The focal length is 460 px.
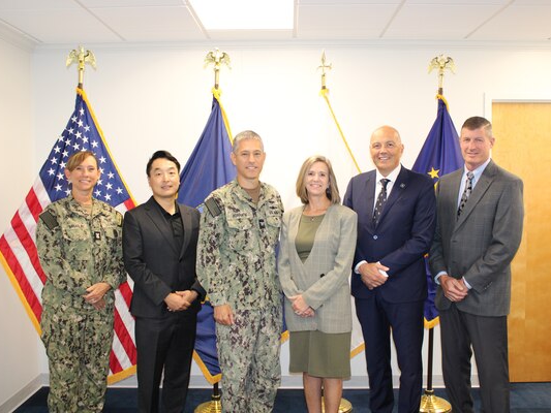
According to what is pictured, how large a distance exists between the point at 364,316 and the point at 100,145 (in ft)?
6.96

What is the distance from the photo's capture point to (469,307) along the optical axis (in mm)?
2581

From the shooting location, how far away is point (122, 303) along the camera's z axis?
11.5 feet

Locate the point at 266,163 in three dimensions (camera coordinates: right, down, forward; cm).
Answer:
(-8, -35, 380)

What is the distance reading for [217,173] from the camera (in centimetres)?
329

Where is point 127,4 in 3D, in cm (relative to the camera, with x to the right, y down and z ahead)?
(-92, -126, 292)

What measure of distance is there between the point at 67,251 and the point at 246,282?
1050mm

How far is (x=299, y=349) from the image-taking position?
2.58 meters

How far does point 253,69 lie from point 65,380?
259 centimetres

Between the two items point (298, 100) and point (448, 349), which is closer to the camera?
point (448, 349)

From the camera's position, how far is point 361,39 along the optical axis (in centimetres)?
370

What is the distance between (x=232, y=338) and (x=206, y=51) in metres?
2.36

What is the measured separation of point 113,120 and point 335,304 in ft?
7.97

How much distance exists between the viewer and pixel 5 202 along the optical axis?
3433mm

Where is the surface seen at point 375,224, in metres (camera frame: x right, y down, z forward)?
(0.58, 0.11, 2.69)

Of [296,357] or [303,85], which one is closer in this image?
[296,357]

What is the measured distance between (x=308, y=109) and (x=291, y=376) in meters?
2.17

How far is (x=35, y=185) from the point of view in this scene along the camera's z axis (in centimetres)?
313

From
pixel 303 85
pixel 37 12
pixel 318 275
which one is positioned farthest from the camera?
pixel 303 85

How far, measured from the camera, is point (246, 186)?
2.60m

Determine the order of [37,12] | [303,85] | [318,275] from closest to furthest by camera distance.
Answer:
[318,275]
[37,12]
[303,85]

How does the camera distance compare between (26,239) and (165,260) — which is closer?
(165,260)

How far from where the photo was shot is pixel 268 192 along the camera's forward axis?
267 centimetres
